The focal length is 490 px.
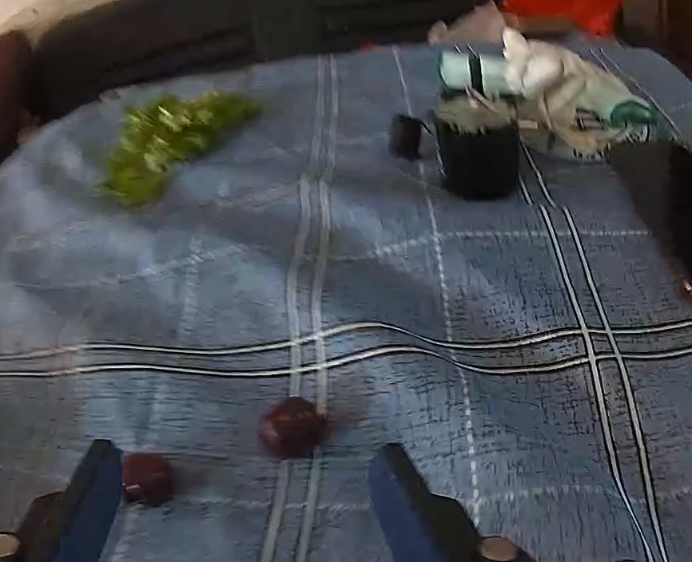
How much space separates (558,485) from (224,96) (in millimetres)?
469

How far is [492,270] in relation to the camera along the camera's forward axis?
262mm

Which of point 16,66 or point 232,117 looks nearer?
point 232,117

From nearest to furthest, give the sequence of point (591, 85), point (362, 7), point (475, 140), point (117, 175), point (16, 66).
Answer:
point (475, 140)
point (591, 85)
point (117, 175)
point (362, 7)
point (16, 66)

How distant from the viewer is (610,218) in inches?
10.99

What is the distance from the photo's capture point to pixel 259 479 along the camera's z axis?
8.09 inches

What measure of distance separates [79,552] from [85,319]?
266 mm

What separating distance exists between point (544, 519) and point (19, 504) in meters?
0.262

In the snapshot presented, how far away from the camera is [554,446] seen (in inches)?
7.23

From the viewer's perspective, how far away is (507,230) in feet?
0.913

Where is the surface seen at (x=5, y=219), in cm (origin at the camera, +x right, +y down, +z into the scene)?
(-37.3, -7.8, 44.8)

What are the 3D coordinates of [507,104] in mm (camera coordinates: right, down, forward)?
(112, -118, 303)

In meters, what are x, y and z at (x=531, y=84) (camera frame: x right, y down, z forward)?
(0.131, -0.133, 0.300)

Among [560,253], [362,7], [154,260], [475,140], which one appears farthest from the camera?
[362,7]

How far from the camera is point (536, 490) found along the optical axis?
17.0cm

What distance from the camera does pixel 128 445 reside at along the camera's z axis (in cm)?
22.6

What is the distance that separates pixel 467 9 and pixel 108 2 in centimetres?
116.6

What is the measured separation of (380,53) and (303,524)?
1.626 ft

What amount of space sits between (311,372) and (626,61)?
481 mm

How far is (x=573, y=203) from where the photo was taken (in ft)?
0.969

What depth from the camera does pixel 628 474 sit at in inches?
6.84

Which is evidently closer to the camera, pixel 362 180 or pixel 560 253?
pixel 560 253

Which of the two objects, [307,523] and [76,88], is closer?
[307,523]
